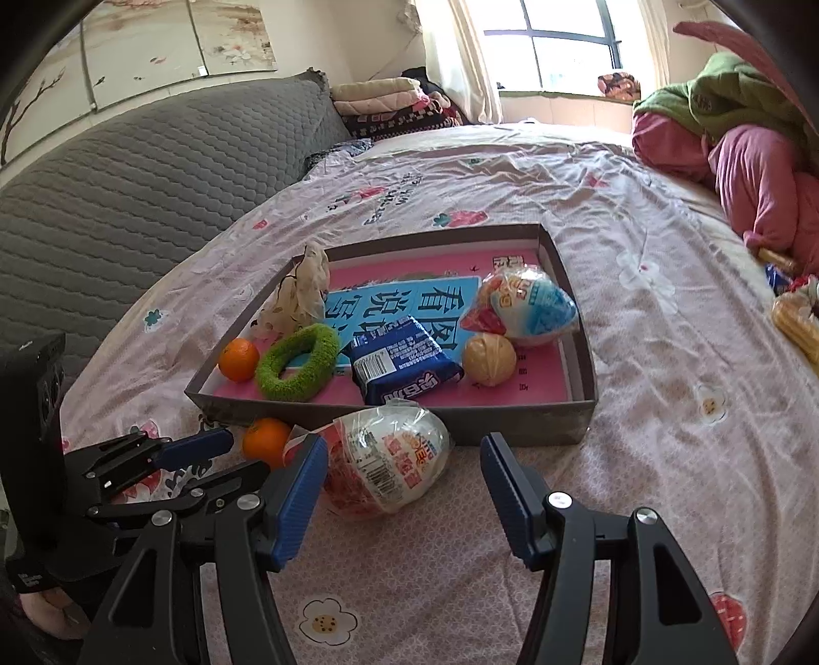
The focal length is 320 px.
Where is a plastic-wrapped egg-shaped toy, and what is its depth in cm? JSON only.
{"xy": [389, 461], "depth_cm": 12.4}
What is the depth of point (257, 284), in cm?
39.0
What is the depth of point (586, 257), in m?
0.28
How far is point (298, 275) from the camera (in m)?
0.27
